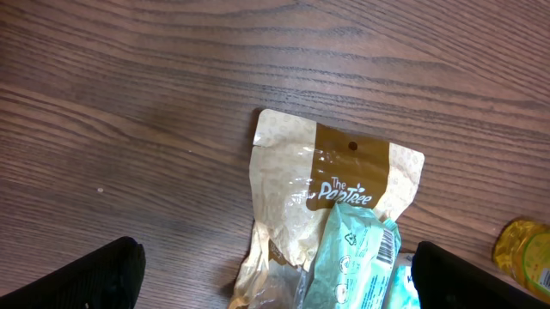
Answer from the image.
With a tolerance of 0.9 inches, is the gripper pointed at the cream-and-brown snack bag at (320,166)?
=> No
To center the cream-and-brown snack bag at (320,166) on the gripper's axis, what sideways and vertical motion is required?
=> Right 1.3 inches; down 0.9 inches
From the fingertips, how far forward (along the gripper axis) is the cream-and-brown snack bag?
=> About 4.2 inches
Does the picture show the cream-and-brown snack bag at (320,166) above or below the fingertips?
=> Above
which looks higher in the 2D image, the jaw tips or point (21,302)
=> The jaw tips
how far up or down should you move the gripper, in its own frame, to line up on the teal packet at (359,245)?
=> Down 3.0 inches
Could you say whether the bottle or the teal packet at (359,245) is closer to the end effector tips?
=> The teal packet
